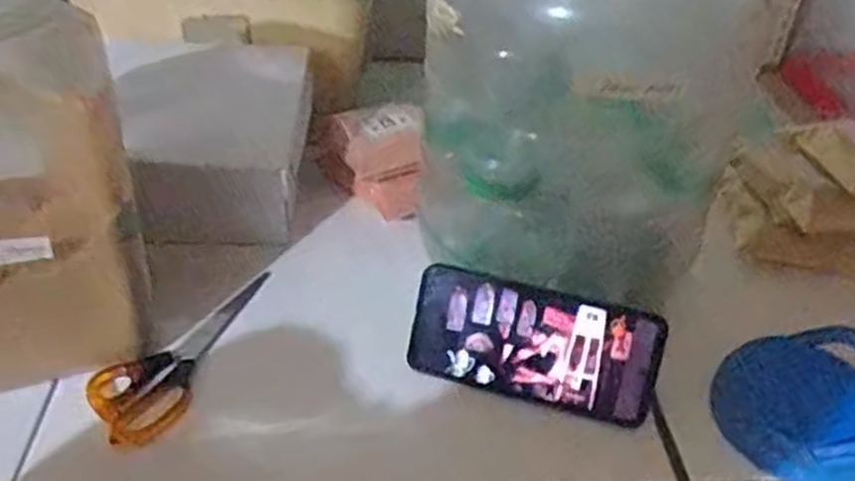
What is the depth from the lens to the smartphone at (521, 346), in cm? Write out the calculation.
Edges: (415, 314), (658, 374)
Actual span across the view ≈ 16.8 cm
Span in the image = √((658 - 415)² + (374 - 314)²) = 250 px
Focal length ≈ 760 px
Distance from the camera = focal length × actual span / span in the image = 760 × 16.8 / 250 = 51.1 cm
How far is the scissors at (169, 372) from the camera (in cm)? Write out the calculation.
Edges: (84, 389), (268, 278)
Actual span across the view ≈ 14.9 cm
Span in the image = √((268 - 84)² + (389 - 278)²) = 215 px
Distance from the camera = focal length × actual span / span in the image = 760 × 14.9 / 215 = 52.7 cm
